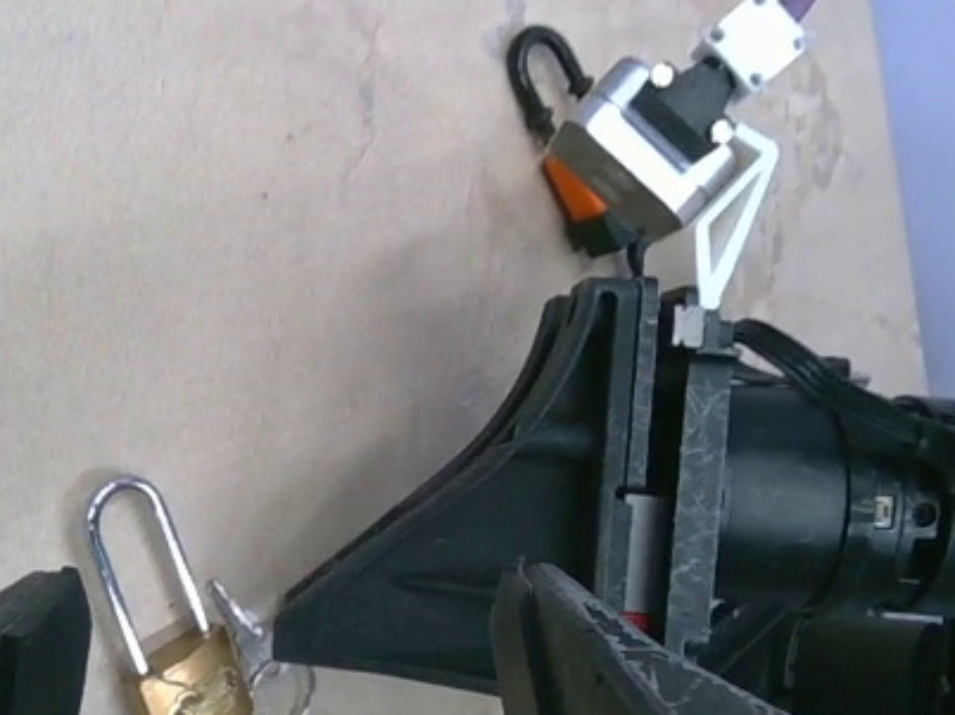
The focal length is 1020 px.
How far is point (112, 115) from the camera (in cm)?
26.2
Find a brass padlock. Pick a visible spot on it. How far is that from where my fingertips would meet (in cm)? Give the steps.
Where the fingertips would meet: pixel (295, 589), depth ≈ 14.8 cm
Brass padlock: pixel (184, 678), depth ≈ 25.8 cm
Ahead = object depth - fingertip depth = 25.8 - 14.8 = 11.0 cm
Right of the fingertips ≈ -3.4 cm
Down from the fingertips ≈ 4.1 cm
Total distance = √(ahead² + right² + down²) = √(11.0² + (-3.4)² + 4.1²) = 12.2 cm
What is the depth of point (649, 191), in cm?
24.9
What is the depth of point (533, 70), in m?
0.379
